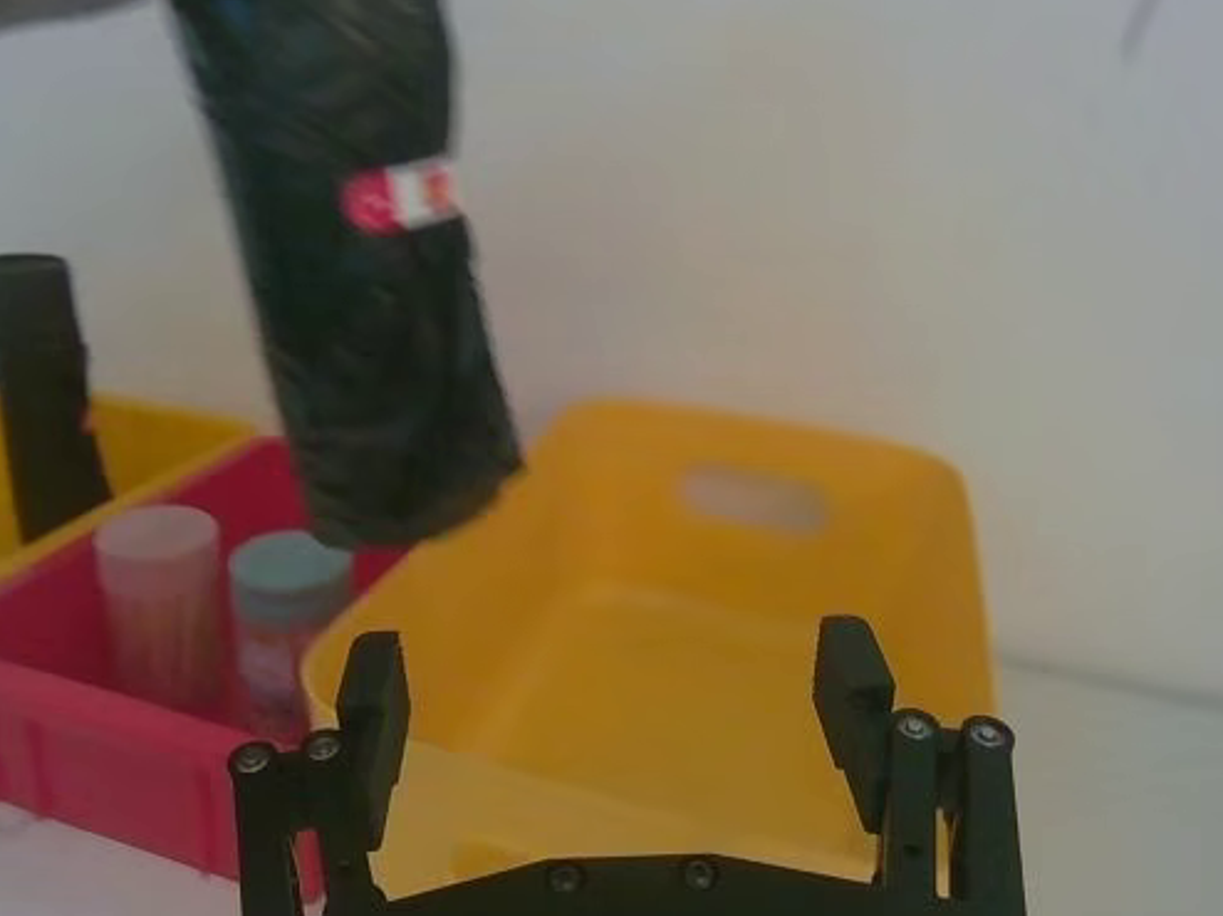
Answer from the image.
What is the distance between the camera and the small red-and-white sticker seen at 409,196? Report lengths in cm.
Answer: Along the camera's viewing axis, the small red-and-white sticker seen at 409,196 is 17.9 cm out.
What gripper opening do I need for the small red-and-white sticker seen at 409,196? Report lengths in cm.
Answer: The estimated width of the small red-and-white sticker seen at 409,196 is 1.1 cm.
